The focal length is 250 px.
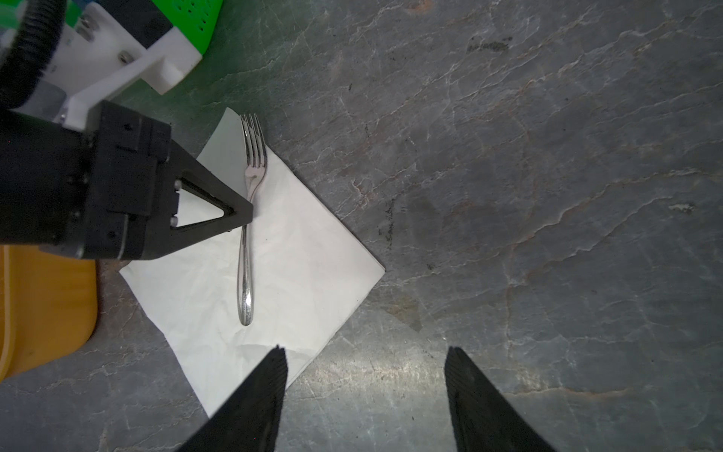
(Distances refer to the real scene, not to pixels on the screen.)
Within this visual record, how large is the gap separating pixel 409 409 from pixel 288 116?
0.231 meters

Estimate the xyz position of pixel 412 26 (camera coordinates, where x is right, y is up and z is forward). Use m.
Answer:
(0.036, 0.135, 0.193)

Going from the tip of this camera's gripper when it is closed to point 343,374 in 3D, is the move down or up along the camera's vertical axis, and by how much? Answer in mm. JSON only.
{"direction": "down", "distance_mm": 60}

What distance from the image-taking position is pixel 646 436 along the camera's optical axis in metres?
0.139

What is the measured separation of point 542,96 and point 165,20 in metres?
0.243

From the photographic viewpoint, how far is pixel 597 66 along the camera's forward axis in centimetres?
15.7

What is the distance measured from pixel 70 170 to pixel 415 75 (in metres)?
0.203

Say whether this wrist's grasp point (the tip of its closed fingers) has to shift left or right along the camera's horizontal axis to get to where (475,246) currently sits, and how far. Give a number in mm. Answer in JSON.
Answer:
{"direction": "right", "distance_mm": 75}

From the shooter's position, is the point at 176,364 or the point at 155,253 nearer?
the point at 155,253

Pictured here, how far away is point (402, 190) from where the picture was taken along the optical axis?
0.187 m

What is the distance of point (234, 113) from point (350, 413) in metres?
0.254

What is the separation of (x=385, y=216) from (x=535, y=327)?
0.115 meters

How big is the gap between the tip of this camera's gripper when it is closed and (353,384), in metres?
0.114

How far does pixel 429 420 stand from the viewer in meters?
0.171

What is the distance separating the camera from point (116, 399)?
0.845ft

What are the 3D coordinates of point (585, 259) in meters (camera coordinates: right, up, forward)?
(0.132, -0.024, 0.152)

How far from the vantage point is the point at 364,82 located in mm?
201

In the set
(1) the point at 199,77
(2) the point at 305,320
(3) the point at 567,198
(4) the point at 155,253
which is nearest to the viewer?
(4) the point at 155,253

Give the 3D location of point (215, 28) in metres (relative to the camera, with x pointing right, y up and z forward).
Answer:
(-0.149, 0.175, 0.252)

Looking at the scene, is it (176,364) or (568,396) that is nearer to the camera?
(568,396)

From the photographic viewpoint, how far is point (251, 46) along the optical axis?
237 mm

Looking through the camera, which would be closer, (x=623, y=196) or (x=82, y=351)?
(x=623, y=196)

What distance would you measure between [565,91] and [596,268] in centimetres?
10.4

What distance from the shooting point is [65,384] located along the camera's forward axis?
282 mm

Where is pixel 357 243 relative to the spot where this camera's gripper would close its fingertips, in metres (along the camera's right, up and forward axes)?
(-0.004, 0.032, 0.098)

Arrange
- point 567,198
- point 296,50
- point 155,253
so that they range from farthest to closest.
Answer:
point 296,50 → point 567,198 → point 155,253

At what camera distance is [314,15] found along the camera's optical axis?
219mm
